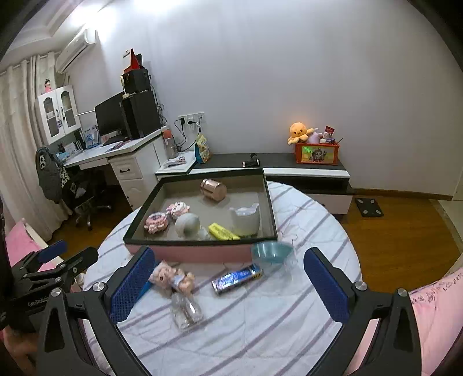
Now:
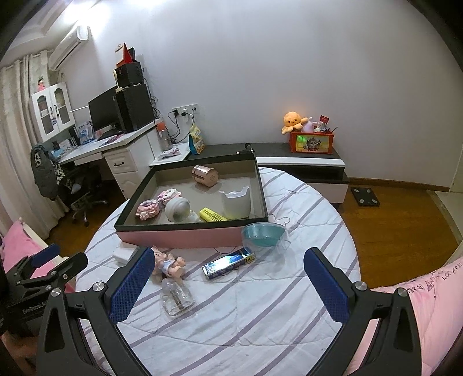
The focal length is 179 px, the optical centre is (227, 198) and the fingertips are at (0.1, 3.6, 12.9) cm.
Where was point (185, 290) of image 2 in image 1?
[195, 304]
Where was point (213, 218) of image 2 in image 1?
[222, 234]
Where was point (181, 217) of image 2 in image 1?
[191, 233]
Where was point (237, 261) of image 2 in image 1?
[245, 277]
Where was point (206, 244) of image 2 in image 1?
[215, 260]
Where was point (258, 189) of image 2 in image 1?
[266, 206]
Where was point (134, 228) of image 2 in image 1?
[143, 242]
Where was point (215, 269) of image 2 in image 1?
[224, 285]
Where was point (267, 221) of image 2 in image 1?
[276, 240]
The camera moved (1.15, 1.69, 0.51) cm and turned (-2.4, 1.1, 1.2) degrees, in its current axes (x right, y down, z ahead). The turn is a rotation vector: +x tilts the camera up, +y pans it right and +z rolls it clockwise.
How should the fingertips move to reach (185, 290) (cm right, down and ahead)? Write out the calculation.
Match in image 1: (195, 304)
Lens distortion: too large to triangulate
Estimated depth ~ 23.6 cm
Right of the camera ~ -6.3 cm
Down from the camera ~ 13.6 cm
From the fingertips = (right, down, depth) - fingertips = (-6.3, 13.6, 23.6) - (0.1, 3.6, 12.9) = (-6.4, 10.0, 10.7) cm
Between the fingers? no
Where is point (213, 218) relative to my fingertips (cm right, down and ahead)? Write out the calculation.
Match in image 1: (222, 234)
Lens distortion: small
Without the rotation = (222, 234) rotated by (2.4, -1.1, -1.2) degrees = (219, 226)
Shift in y = 226 - 218 = 8 px, too small to triangulate
Estimated depth ~ 32.8 cm
Right of the camera = (x - centre x) * depth / focal length = (213 - 227) * 32.8 / 179 = -2.6 cm
Down from the camera = (y - centre y) * depth / focal length = (218 - 198) * 32.8 / 179 = 3.7 cm
From the fingertips = (right, down, depth) - fingertips = (-2.6, 3.7, 32.8) - (0.1, 3.6, 12.9) = (-2.7, 0.1, 19.9) cm
Between the fingers? no
